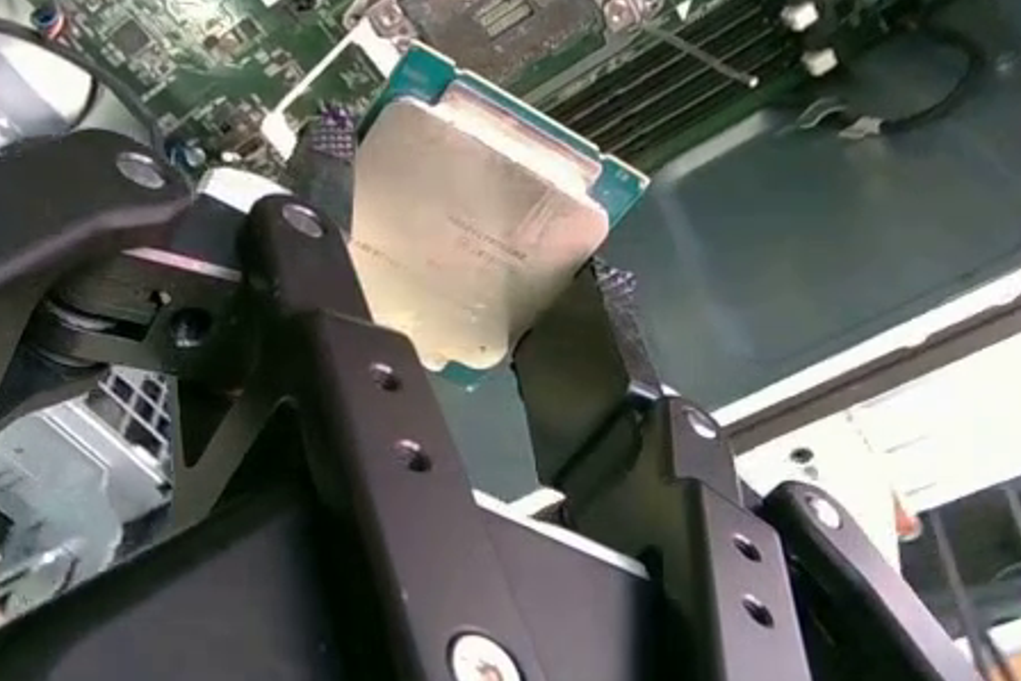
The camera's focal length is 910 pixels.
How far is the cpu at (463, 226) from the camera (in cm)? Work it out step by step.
Actual size ≈ 4.1 cm
Opposite edges: (354, 160), (562, 286)
Size in the image = sqrt((562 - 354)^2 + (286 - 160)^2) = 243 px
Depth = focal length * actual size / size in the image = 910 * 4.1 / 243 = 15.4 cm
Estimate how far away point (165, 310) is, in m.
0.103
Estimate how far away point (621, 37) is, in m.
0.339
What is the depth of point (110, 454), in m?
0.360
